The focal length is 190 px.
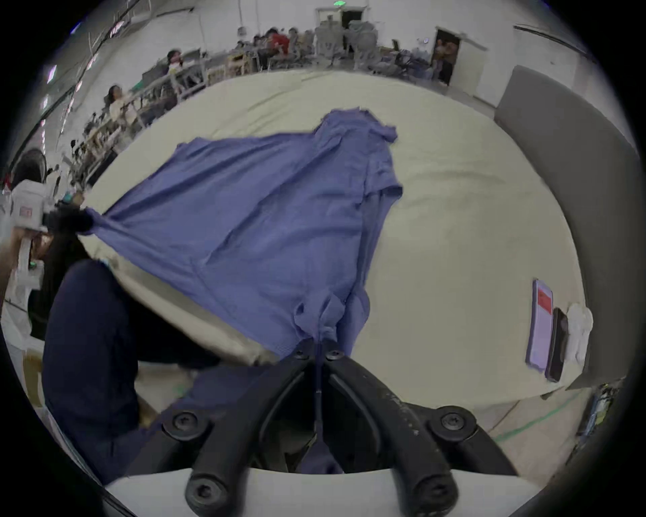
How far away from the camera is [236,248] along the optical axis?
0.23 m

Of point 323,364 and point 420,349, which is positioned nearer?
point 323,364

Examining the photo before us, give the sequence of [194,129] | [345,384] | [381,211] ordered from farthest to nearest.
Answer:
[194,129] > [381,211] > [345,384]

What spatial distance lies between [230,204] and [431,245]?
29.7 centimetres

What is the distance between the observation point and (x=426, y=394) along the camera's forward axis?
0.16 m

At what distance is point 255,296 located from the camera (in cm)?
19.5

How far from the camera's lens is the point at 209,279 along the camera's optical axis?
20.6cm

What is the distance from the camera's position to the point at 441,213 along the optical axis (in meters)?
0.27

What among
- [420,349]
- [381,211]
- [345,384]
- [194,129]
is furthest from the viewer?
[194,129]

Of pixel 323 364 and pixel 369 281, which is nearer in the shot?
pixel 323 364

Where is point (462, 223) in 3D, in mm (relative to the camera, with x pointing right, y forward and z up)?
(232, 261, 59)

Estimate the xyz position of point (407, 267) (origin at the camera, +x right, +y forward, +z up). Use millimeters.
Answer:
(108, 228, -10)

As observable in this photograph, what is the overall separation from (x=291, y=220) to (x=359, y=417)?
0.728ft

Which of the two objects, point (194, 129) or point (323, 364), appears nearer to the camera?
point (323, 364)

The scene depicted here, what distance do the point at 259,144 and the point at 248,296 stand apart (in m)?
0.28

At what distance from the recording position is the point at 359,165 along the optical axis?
0.29 m

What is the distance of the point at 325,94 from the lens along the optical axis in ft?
1.73

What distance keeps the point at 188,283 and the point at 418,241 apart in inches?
12.24

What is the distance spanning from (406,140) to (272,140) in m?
0.31

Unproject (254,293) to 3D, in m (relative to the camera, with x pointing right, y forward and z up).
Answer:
(-0.074, 0.198, -0.037)

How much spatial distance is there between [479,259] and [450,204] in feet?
0.36

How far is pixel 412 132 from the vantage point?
0.40 metres

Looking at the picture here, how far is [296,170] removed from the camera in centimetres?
27.2
